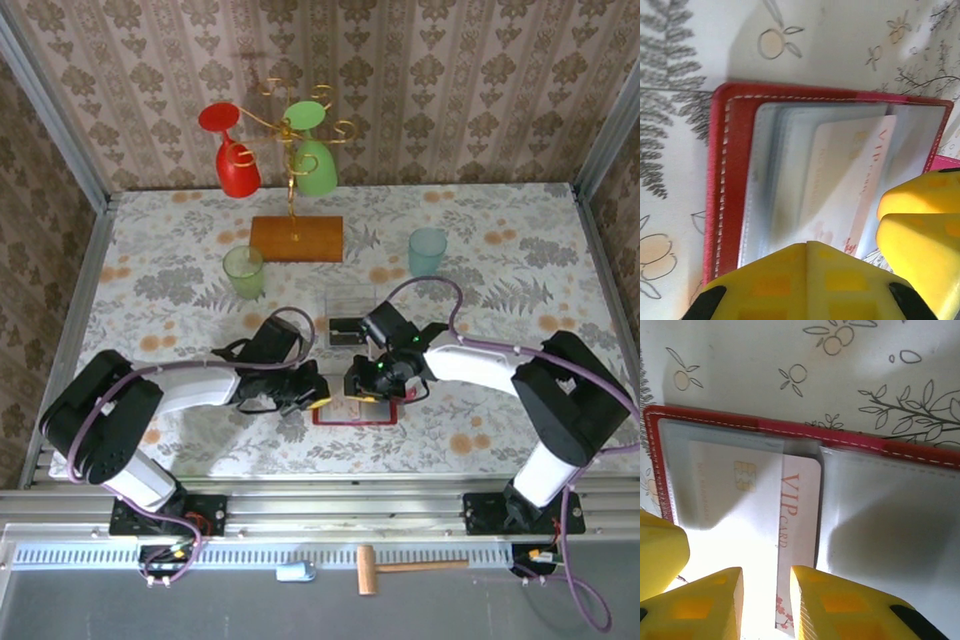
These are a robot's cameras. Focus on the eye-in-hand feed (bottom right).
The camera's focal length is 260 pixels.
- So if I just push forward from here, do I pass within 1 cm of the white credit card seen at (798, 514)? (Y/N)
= N
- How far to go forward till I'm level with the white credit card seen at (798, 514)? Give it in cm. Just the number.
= 1.0
